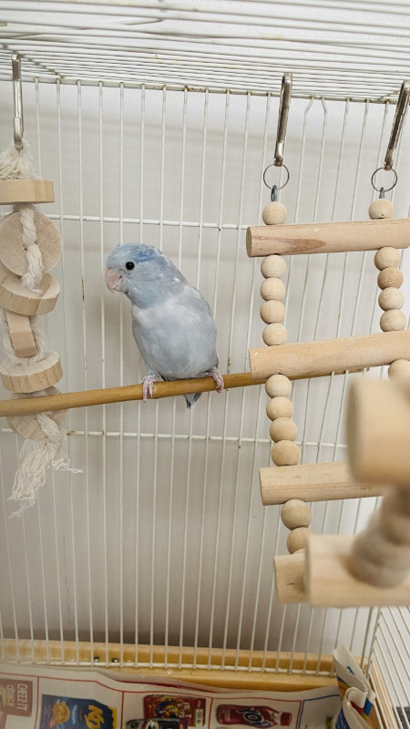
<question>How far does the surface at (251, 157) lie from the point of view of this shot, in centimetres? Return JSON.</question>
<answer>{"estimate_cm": 46.0}</answer>
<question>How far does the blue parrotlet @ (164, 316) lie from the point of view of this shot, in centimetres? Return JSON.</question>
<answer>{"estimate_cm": 42.2}</answer>
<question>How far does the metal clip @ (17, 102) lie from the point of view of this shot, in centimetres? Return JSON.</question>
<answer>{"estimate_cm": 36.0}</answer>
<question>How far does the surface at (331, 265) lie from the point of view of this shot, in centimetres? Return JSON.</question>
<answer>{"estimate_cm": 48.8}</answer>
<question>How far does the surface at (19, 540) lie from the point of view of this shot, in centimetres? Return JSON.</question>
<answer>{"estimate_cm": 56.3}</answer>
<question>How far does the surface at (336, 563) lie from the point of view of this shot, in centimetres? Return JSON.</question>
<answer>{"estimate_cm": 24.1}</answer>
